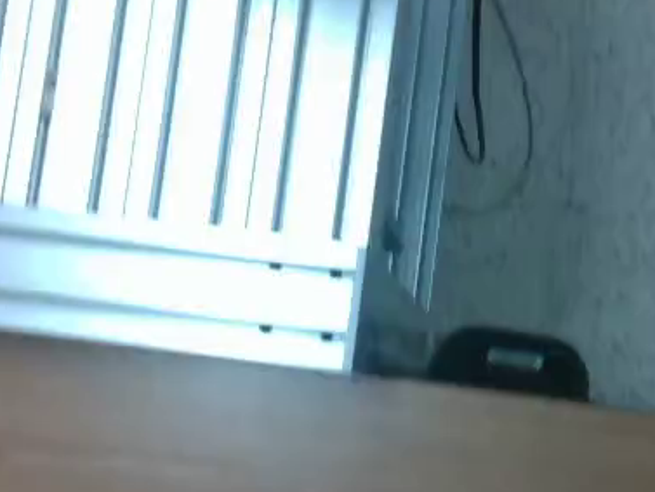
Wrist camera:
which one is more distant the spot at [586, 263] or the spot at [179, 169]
spot at [586, 263]
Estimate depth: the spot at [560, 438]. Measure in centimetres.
53.7
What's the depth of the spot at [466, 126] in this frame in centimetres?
127.4
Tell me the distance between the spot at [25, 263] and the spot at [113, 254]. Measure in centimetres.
4.2
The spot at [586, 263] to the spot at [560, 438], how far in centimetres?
72.8
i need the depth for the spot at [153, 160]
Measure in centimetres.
51.8
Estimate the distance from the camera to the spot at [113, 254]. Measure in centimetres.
51.4
